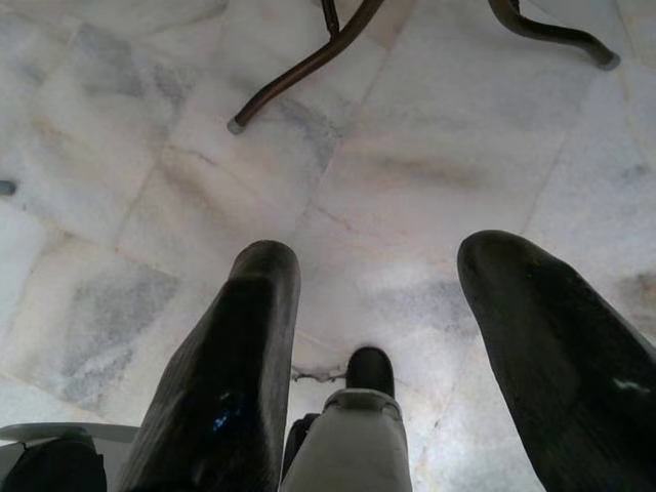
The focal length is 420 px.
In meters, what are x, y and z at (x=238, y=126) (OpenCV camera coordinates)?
(-0.156, -0.198, 0.704)

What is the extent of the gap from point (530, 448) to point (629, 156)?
73.4 centimetres

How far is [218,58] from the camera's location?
0.743m

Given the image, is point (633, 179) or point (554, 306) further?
point (633, 179)

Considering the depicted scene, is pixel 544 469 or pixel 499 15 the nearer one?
pixel 544 469

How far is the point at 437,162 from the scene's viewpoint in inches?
26.21

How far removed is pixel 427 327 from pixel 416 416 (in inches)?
5.12

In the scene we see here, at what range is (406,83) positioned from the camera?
69.3 cm

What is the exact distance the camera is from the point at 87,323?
67.7 cm

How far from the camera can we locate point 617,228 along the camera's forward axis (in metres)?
0.629

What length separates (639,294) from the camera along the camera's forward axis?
612 millimetres

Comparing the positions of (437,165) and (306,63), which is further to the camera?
(437,165)

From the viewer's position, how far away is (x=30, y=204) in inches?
28.64

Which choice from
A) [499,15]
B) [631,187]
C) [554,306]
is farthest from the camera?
[631,187]

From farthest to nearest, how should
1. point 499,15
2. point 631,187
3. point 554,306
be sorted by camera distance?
point 631,187
point 499,15
point 554,306

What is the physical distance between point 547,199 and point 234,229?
500 mm

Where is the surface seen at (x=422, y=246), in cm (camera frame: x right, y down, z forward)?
(14.5, 0.6, 64.5)

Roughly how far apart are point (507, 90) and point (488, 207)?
0.201m

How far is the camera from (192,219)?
2.266ft

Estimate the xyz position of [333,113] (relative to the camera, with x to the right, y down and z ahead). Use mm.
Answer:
(7, -218, 696)

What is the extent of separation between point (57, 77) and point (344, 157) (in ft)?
1.919

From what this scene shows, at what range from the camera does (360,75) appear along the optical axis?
0.703 metres

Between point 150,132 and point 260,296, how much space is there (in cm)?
75.5
